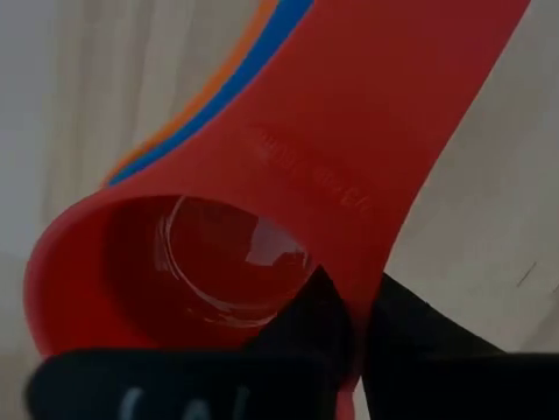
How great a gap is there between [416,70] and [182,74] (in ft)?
0.315

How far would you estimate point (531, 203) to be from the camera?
0.141m

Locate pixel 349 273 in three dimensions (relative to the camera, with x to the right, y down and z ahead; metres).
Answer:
(0.016, 0.014, 0.083)

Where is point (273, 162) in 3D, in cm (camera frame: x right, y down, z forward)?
(-0.1, -0.9, 7.7)

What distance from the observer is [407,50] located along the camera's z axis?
0.068 m

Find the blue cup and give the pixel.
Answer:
(247, 64)

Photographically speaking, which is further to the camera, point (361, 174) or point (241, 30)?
point (241, 30)

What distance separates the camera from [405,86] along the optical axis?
0.228 feet

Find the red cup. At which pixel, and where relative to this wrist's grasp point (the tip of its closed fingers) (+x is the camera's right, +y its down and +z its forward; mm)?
[291,140], offset (-18, -34, -33)

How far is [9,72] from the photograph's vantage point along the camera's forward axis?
0.148 m

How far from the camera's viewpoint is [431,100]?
0.228 ft

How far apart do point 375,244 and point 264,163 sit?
0.029 metres

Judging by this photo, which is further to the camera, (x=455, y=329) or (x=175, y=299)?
(x=175, y=299)

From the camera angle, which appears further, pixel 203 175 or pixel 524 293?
pixel 524 293

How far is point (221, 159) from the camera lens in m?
0.078

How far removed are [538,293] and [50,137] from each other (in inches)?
8.44

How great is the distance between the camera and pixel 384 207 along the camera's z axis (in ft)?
0.253

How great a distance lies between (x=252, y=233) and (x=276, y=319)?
0.057 m

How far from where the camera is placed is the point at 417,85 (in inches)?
2.72
